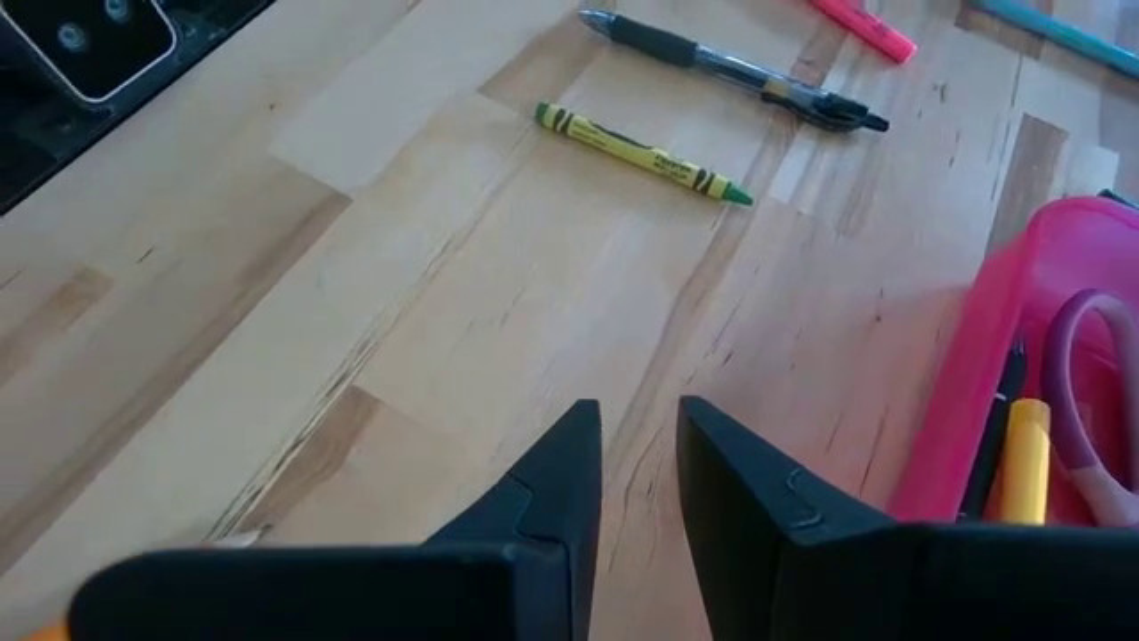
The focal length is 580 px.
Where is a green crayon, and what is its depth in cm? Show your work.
Position in the image: (641, 154)
Edge pixels: (536, 110), (752, 202)
Size in pixels = √((752 - 536)² + (202 - 110)²) = 235 px
Physical size ≈ 9.3 cm
Depth = focal length × physical size / size in pixels = 580 × 9.3 / 235 = 23.0 cm
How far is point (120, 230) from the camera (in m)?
0.20
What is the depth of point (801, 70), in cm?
26.1
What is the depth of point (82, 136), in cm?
20.9
